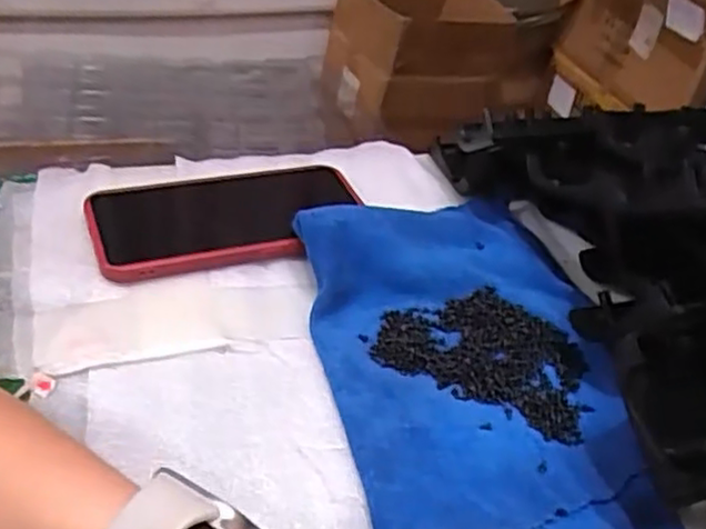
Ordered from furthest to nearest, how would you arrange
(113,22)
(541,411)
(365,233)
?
(113,22) → (365,233) → (541,411)

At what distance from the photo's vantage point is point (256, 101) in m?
1.62

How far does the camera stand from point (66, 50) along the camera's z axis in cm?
154.4

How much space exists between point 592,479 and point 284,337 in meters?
0.17

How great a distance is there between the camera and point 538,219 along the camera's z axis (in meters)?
0.50

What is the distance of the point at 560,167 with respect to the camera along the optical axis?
1.357ft

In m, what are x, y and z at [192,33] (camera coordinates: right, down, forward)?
(-0.371, -0.533, 1.699)

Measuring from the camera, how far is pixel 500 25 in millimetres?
1668

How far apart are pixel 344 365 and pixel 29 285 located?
0.18 metres

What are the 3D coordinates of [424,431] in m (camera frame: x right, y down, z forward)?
(0.034, 0.078, 0.345)

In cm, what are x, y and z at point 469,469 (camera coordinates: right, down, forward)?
(5.2, 9.2, 32.9)

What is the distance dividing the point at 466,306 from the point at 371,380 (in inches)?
3.17

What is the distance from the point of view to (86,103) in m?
1.50

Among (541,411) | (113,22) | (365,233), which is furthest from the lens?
(113,22)

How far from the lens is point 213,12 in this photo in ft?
5.60

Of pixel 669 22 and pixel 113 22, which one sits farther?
pixel 113 22

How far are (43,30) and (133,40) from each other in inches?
7.44

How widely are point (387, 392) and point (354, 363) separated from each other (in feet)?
0.08

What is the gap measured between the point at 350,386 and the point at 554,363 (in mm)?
112

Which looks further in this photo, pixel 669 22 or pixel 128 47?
pixel 128 47

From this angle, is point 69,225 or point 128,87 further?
point 128,87

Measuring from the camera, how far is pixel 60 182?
1.532ft

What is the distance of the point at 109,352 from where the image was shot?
1.182ft
